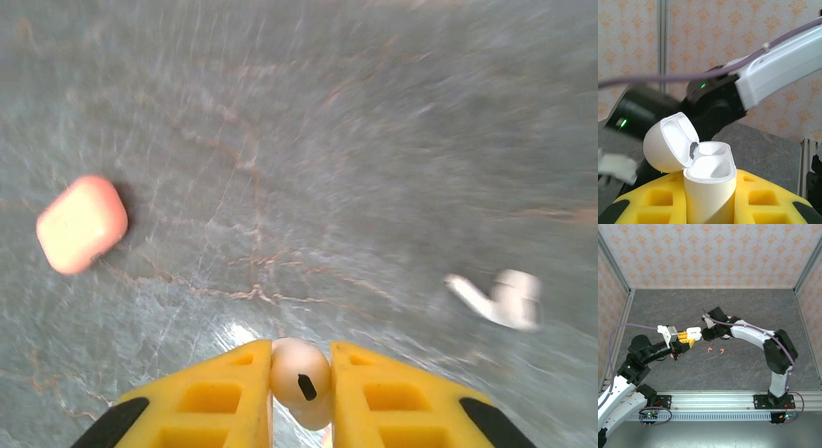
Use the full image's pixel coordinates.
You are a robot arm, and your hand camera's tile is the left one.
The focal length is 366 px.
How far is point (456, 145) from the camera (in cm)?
16.1
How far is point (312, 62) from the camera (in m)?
0.19
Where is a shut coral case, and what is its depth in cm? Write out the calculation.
Position in the image: (81, 224)
Opposite edges: (45, 254), (118, 193)
Span in pixels = √((118 − 45)² + (254 − 193)²) = 95 px
Physical span ≈ 5.8 cm
Depth = focal length × physical span / span in pixels = 366 × 5.8 / 95 = 22.3 cm
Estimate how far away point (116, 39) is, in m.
0.24
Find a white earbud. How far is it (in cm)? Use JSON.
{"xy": [299, 373], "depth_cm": 8.2}
